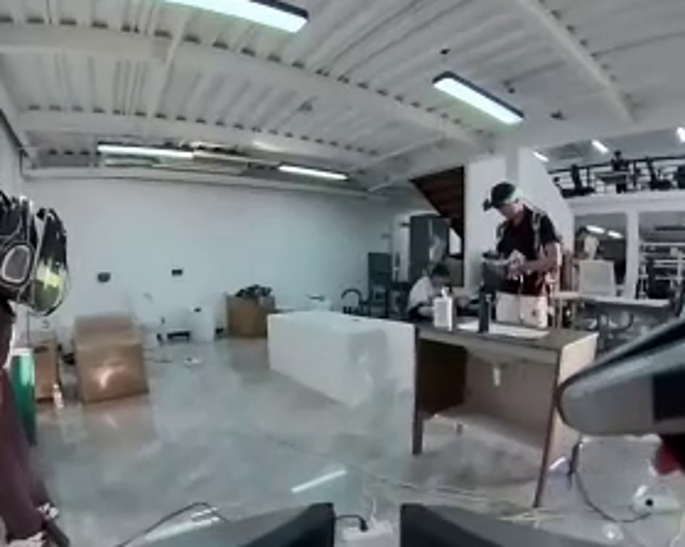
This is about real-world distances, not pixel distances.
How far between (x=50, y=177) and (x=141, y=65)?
2655 mm

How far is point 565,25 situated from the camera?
246.3cm

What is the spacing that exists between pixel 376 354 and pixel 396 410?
540 mm

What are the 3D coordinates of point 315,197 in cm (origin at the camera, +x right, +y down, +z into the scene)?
(-48.1, -135.4, 659.8)

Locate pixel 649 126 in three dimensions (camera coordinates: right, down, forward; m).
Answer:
(3.431, -1.804, 3.389)

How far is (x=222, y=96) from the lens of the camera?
4.142m

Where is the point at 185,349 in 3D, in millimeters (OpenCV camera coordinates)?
(-2330, 1080, 5213)

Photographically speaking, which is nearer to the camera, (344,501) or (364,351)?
(344,501)

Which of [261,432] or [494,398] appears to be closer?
[494,398]

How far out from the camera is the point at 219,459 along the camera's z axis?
1.990m

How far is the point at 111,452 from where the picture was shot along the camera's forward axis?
202.2 centimetres

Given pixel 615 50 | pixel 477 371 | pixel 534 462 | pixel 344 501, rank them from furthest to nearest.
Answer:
pixel 615 50
pixel 477 371
pixel 534 462
pixel 344 501

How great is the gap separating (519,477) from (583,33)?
3403 millimetres

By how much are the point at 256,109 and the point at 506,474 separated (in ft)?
15.354

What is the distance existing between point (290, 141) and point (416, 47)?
2763 millimetres

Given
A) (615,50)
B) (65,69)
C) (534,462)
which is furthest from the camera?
(65,69)

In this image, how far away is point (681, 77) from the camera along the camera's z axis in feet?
8.781

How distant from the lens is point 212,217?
19.389ft

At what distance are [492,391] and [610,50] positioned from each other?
3.162 metres

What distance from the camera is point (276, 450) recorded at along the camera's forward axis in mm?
2125

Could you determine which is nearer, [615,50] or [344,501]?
[344,501]

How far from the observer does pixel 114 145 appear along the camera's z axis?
4398 mm

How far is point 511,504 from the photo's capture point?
145.0 centimetres
